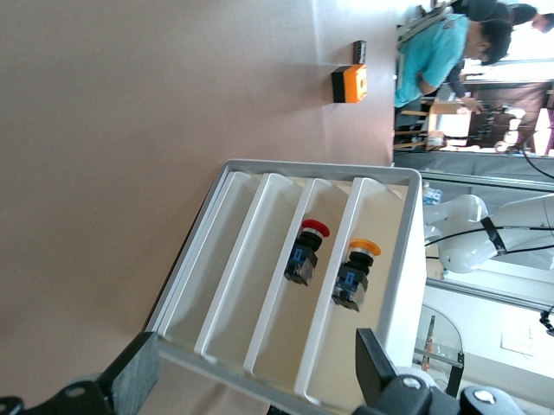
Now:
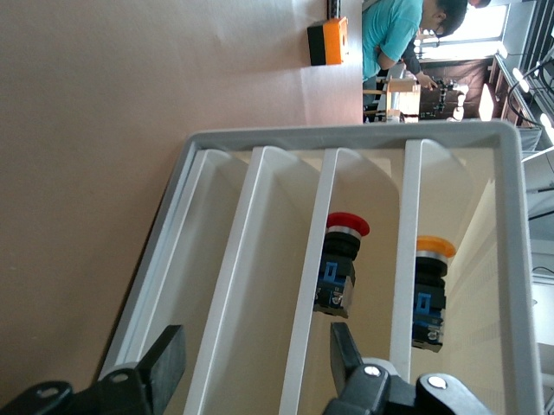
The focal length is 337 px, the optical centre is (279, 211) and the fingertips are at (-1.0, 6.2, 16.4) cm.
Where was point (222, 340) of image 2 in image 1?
[229, 294]
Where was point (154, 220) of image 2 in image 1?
[197, 216]
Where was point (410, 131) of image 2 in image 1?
[359, 172]
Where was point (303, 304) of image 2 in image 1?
[277, 272]
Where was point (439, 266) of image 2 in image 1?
[367, 259]
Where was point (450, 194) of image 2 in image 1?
[389, 215]
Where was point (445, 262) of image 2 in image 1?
[372, 257]
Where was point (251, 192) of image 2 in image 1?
[258, 202]
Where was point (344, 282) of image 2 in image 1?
[304, 261]
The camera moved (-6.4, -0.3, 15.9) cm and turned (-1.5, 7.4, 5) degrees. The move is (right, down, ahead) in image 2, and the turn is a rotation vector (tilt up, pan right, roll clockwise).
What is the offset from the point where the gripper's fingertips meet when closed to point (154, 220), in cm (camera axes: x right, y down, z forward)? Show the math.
In image 1: (197, 216)
Lens distortion: small
Without the rotation = (197, 216) rotated by (1.5, -7.4, -5) degrees = (150, 217)
Parallax in x = 150 − 154 = -4 px, too small to triangulate
Depth by eye ≈ 31.2 cm
Right of the camera = (x − centre x) × depth ÷ focal length = (154 − 279) × 31.2 ÷ 337 = -11.6 cm
Down from the camera = (y − centre y) × depth ÷ focal length = (220 − 211) × 31.2 ÷ 337 = 0.8 cm
From the fingertips = (right, down, depth) − fingertips = (-11.6, 0.8, 31.2) − (-1.0, 6.2, 16.4) = (-10.6, -5.4, 14.8) cm
Between the fingers? no
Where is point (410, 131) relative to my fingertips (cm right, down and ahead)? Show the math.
In image 1: (359, 172)
Lens distortion: small
Without the rotation = (359, 172) rotated by (1.5, -7.4, -5) degrees = (310, 159)
Parallax in x = 310 − 410 = -100 px
Pixels from centre = 310 − 279 = 31 px
Depth = (focal length × move right − pixels from centre × move ahead) ÷ parallax = (337 × (-6.4) − 31 × 15.9) ÷ (-100) = (-2156.8 − 492.9) ÷ (-100) = -2649.7 ÷ (-100) = 26.5 cm
Right of the camera = (x − centre x) × depth ÷ focal length = (410 − 279) × 26.5 ÷ 337 = 10.3 cm
Down from the camera = (y − centre y) × depth ÷ focal length = (131 − 211) × 26.5 ÷ 337 = -6.3 cm
From the fingertips = (right, down, depth) − fingertips = (10.3, -6.3, 26.5) − (-1.0, 6.2, 16.4) = (11.3, -12.5, 10.1) cm
Between the fingers? no
